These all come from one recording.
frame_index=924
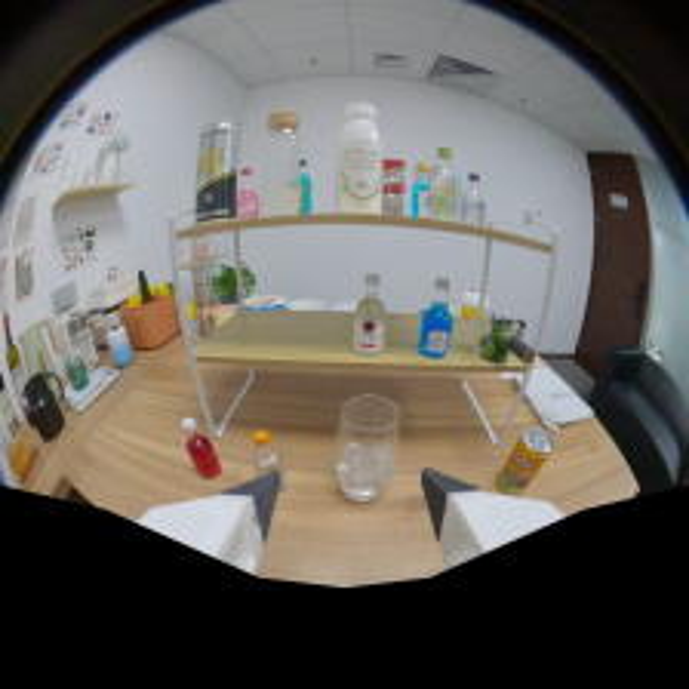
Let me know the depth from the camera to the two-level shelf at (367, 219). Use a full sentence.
In camera coordinates, the two-level shelf at (367, 219) has a depth of 0.250 m.
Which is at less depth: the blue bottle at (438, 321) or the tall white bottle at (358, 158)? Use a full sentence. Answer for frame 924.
Of the blue bottle at (438, 321) and the tall white bottle at (358, 158), nearest the camera position is the tall white bottle.
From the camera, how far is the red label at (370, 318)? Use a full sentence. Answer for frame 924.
The camera sees the red label at (370, 318) at a depth of 0.313 m.
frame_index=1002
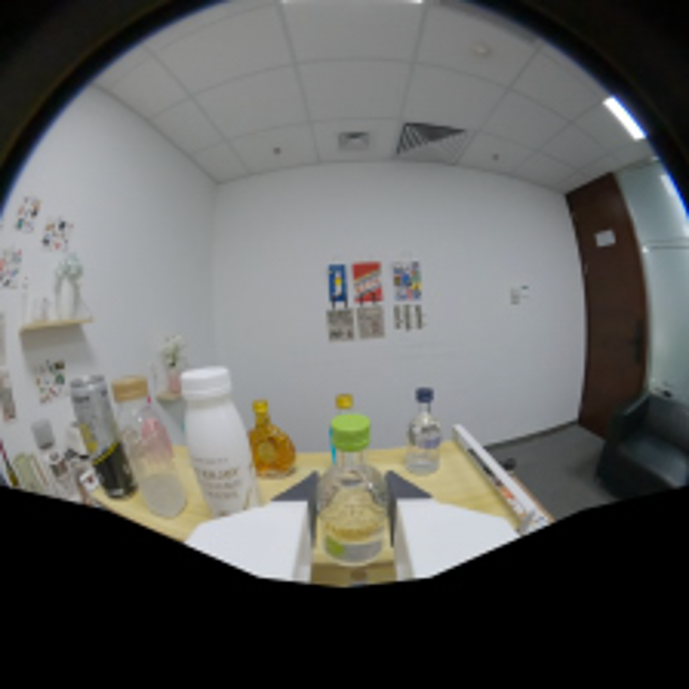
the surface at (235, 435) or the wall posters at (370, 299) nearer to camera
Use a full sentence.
In the comparison between the surface at (235, 435) and the wall posters at (370, 299), the closer to the camera is the surface at (235, 435).
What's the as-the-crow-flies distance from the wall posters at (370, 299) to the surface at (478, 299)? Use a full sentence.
Measured point to point, the wall posters at (370, 299) and the surface at (478, 299) are 0.877 m apart.
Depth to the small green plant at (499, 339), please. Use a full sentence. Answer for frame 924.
The camera sees the small green plant at (499, 339) at a depth of 0.301 m.
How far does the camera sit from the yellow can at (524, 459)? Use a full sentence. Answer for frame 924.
Measured from the camera, the yellow can at (524, 459) is 0.261 m away.
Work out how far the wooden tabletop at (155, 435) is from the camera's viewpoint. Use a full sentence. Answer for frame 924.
The distance between the lens and the wooden tabletop at (155, 435) is 0.379 m.
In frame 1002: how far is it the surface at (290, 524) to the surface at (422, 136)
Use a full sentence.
The straight-line distance between the surface at (290, 524) and the surface at (422, 136) is 2.211 m.
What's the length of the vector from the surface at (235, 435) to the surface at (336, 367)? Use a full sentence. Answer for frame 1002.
The Euclidean distance from the surface at (235, 435) to the surface at (336, 367) measures 1.833 m.
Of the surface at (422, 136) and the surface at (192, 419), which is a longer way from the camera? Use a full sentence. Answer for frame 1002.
In terms of distance to the camera, between the surface at (422, 136) and the surface at (192, 419) the larger belongs to the surface at (422, 136).
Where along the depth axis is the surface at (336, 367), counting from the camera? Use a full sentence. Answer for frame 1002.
Looking through the camera, the surface at (336, 367) is about 2.008 m away.
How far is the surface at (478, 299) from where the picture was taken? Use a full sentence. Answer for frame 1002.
The distance from the camera to the surface at (478, 299) comes out to 1.943 m.
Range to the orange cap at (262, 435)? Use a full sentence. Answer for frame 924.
The distance from the camera to the orange cap at (262, 435) comes out to 0.286 m.
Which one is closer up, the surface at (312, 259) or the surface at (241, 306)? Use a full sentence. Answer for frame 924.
The surface at (312, 259) and the surface at (241, 306) differ in depth, and the closer of them is the surface at (241, 306).
